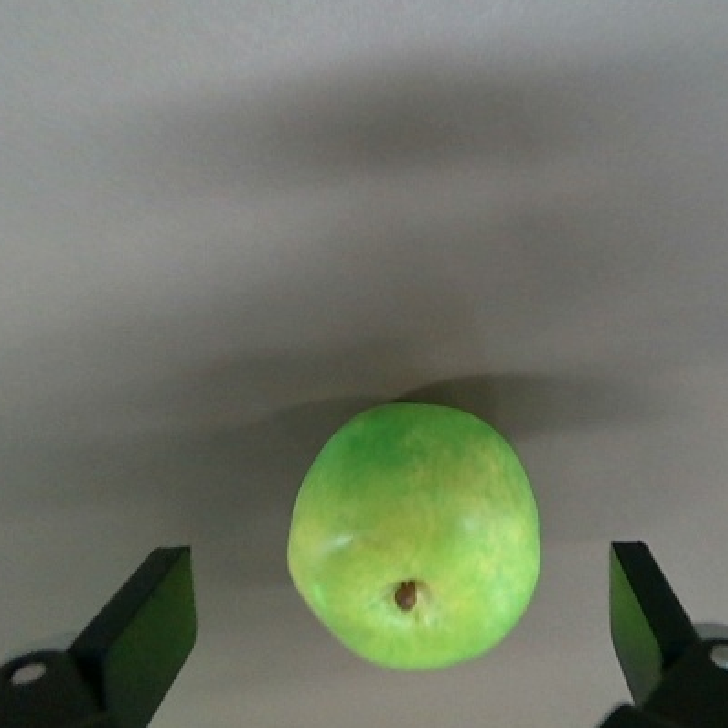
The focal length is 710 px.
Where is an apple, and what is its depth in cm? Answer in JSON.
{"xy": [414, 533], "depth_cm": 20.8}
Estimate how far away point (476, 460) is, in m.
0.223
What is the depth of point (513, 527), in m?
0.218
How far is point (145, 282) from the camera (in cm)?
24.0
